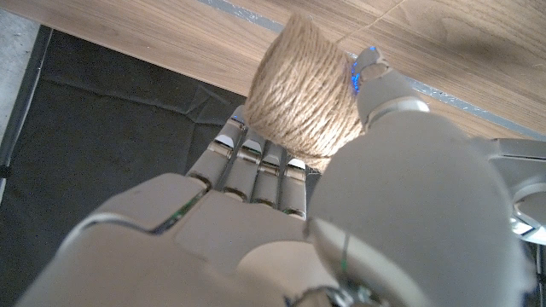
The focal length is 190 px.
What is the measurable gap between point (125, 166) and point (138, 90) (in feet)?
0.609

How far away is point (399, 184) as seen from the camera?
51 millimetres

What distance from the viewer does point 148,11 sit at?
0.322 meters

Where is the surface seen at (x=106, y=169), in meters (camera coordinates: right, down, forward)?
(-0.422, 0.021, 0.471)

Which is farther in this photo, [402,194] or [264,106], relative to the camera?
[264,106]

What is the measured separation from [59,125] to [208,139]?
0.355 meters

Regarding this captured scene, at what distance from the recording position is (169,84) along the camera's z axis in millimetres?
509

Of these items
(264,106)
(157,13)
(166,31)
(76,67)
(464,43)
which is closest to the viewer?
(264,106)

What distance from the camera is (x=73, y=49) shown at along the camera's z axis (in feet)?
1.578

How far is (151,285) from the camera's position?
4.4 cm

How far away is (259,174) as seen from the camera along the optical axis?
0.115 metres

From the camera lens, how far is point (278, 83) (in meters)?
0.102

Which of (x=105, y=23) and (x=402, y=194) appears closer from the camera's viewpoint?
(x=402, y=194)

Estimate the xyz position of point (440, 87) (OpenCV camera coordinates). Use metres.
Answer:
(0.282, -0.115, 0.325)

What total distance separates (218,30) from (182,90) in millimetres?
247

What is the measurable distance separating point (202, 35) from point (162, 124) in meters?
0.259

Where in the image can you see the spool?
(298, 94)

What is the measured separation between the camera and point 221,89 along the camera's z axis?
1.724 feet
